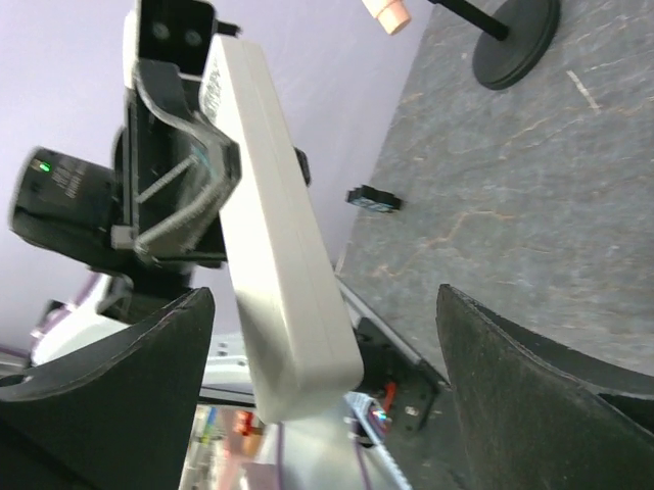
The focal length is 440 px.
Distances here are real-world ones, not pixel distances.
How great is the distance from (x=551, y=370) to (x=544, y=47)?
19.01 inches

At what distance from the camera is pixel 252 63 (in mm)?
173

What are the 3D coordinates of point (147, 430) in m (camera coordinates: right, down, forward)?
(-0.039, 0.040, 0.094)

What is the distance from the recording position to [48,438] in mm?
61

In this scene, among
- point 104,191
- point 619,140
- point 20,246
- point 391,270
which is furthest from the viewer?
point 20,246

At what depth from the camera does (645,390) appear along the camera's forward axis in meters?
0.063

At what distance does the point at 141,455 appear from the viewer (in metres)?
0.092

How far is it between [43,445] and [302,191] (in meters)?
0.098

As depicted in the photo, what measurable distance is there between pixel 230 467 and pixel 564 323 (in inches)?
30.30

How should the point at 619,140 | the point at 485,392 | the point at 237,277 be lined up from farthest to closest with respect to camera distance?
the point at 619,140
the point at 237,277
the point at 485,392

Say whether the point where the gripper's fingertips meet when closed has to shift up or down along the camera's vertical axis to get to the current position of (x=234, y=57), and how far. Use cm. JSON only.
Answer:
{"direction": "up", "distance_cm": 9.1}

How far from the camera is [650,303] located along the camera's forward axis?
1.003 ft

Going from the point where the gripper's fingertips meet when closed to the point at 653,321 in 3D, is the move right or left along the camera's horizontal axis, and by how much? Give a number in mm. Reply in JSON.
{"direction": "right", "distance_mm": 226}

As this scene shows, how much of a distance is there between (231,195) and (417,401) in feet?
1.322

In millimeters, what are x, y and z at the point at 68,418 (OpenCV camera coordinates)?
(-39, 26, 66)

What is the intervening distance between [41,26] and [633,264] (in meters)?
0.753

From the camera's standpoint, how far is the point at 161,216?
20.4 centimetres

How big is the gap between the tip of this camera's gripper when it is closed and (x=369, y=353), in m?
0.409

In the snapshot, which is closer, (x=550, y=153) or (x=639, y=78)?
(x=639, y=78)

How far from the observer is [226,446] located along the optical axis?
0.948m

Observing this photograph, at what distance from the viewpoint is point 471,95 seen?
1.835 ft

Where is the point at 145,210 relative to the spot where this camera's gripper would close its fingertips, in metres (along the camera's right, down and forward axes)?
(-0.082, -0.033, 0.053)

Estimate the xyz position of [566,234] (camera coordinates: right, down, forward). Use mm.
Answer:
(208, -9, 381)

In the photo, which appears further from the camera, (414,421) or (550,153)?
(414,421)

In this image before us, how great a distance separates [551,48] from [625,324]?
29.9 cm

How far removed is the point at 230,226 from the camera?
0.155m

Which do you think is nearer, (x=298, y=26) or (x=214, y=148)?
(x=214, y=148)
